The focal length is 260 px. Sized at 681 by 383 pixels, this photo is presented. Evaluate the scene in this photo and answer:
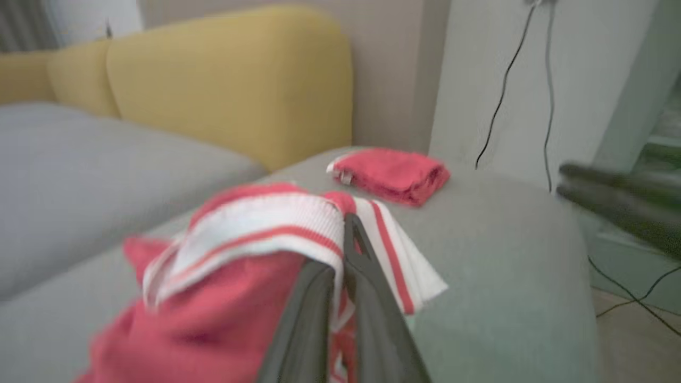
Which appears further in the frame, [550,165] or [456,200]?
[550,165]

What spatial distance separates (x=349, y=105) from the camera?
2.558ft

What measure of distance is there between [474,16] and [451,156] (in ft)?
1.43

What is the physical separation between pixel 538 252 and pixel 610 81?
2.334ft

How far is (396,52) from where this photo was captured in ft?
2.31

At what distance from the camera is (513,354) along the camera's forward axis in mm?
197

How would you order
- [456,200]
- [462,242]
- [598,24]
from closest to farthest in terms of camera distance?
[462,242] → [456,200] → [598,24]

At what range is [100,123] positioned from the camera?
34.90 inches

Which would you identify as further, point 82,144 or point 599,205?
point 82,144

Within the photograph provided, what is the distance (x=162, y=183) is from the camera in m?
0.49

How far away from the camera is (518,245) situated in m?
0.31

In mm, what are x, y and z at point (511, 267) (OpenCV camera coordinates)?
(186, 70, 277)

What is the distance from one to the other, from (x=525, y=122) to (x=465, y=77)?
0.779ft

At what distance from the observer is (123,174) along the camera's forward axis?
0.50 m

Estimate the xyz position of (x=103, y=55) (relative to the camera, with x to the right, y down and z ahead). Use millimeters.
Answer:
(-1084, -677, 1129)

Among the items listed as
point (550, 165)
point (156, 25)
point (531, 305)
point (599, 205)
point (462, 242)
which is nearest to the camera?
point (599, 205)

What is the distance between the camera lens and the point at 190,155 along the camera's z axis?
2.001ft

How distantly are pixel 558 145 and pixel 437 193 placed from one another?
2.143 ft

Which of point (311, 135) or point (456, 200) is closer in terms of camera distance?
point (456, 200)

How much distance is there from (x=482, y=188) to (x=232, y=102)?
25.09 inches

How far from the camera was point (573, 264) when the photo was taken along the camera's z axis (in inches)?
11.35

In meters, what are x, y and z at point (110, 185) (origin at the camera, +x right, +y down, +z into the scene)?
(-0.424, -0.031, 0.465)

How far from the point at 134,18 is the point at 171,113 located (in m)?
0.99
